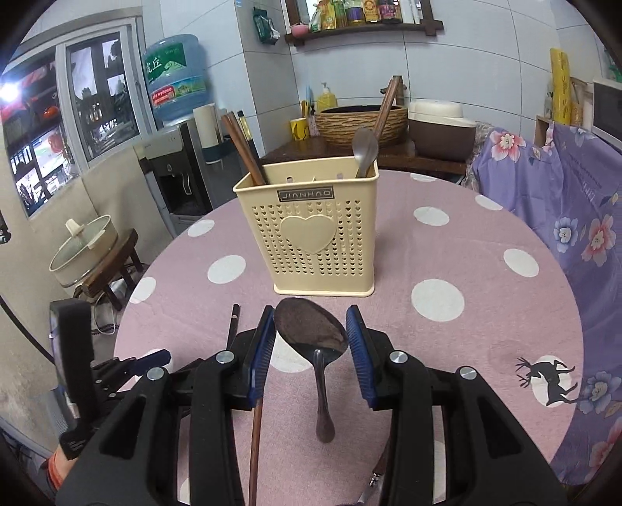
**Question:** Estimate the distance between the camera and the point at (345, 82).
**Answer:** 97.0 centimetres.

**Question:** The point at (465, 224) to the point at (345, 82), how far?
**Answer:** 100.1 centimetres.

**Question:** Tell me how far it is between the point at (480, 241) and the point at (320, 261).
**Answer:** 28.2 centimetres.

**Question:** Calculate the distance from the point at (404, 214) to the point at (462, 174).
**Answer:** 41.4 centimetres.

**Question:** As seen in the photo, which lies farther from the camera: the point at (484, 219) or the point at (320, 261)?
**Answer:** The point at (484, 219).

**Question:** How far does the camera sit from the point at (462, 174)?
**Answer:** 63.1 centimetres.

